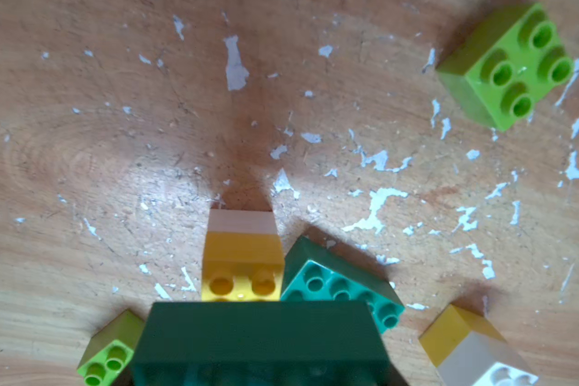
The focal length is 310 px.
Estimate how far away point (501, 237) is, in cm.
17.3
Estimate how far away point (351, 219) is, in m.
0.16
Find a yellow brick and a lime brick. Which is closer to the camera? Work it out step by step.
Yellow brick: pixel (458, 321), depth ≈ 18.1 cm
Lime brick: pixel (510, 63), depth ≈ 11.2 cm
Compare the depths: 11.2 < 18.1
Answer: lime brick
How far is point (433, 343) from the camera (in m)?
0.19
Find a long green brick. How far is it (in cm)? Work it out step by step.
Location: (247, 372)
Endpoints: (134, 381), (383, 379)
Size in pixels = √((383 − 134)² + (381 − 379)²) = 249 px
Real size ≈ 5.9 cm
Distance = focal length × real size / size in pixels = 310 × 5.9 / 249 = 7.3 cm
